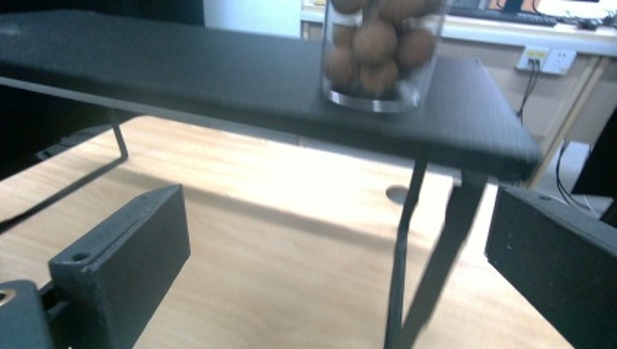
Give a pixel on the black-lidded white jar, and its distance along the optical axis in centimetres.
No black-lidded white jar in view, so I can't say.

Find the jar. Give the pixel, then the depth in centimetres.
(381, 50), 16.8 cm

